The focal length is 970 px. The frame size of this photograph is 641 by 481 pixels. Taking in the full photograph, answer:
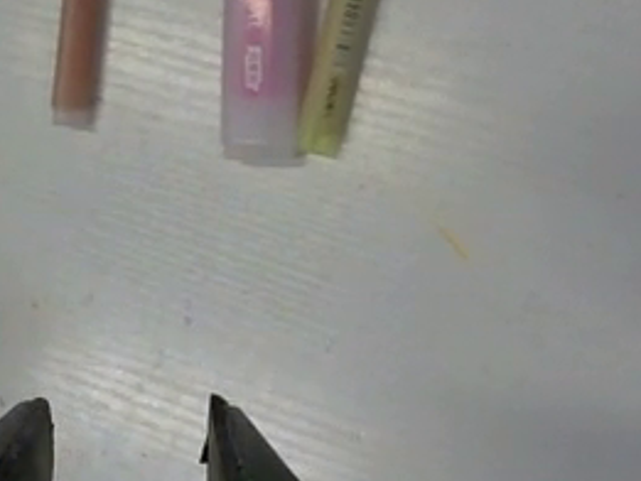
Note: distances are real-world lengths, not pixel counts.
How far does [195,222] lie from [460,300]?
8.6 centimetres

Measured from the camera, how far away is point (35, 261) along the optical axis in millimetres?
326

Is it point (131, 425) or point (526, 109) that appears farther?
point (131, 425)

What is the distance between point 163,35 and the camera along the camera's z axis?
31.0cm

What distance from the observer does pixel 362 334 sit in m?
0.296

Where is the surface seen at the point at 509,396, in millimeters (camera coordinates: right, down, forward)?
(53, 45, 286)

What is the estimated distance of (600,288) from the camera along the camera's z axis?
0.279 m

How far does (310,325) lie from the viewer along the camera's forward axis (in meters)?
0.300

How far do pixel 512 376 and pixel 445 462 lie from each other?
1.27 inches

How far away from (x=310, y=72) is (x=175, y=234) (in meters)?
0.067

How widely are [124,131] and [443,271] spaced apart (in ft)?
0.368

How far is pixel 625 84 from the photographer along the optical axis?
0.904ft

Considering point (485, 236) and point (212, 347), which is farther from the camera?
point (212, 347)

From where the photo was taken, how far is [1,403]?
1.088ft

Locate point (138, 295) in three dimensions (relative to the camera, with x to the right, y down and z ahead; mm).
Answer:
(-60, 18, 315)

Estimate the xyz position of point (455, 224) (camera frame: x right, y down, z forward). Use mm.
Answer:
(38, -4, 288)

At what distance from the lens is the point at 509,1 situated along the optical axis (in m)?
0.282

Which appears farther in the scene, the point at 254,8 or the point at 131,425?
the point at 131,425

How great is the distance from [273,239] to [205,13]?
74 millimetres

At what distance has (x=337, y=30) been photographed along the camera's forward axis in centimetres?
28.5

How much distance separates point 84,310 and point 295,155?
90mm
